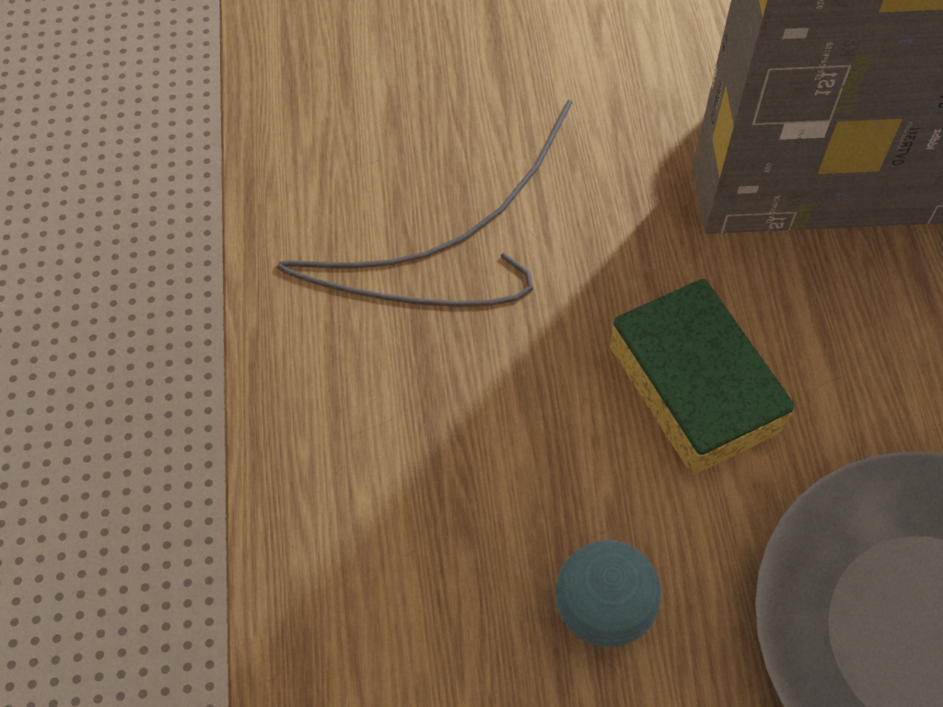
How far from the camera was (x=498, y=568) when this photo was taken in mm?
702

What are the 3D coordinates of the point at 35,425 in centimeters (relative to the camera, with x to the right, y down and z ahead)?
(-63.7, 10.6, 180.0)

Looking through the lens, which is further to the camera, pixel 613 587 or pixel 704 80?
pixel 704 80

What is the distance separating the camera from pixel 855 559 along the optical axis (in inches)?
27.47

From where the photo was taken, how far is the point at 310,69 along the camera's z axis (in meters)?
0.89

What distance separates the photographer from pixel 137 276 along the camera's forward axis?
6.315 feet

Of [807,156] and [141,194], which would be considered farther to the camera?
[141,194]

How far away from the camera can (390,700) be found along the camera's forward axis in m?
0.67

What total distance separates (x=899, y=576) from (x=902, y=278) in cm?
20.5

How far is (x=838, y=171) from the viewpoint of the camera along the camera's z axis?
2.491 ft

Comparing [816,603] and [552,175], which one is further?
[552,175]

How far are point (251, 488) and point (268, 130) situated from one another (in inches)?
10.64

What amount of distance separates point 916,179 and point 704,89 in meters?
0.17

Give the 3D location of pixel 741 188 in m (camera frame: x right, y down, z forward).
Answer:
(0.169, -0.103, 0.770)

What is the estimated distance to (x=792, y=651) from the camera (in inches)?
26.01

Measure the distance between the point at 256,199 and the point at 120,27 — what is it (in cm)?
151.1

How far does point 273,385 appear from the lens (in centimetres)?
76.1

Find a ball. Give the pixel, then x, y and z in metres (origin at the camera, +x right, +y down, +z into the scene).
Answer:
(608, 594), at (0.071, 0.124, 0.637)
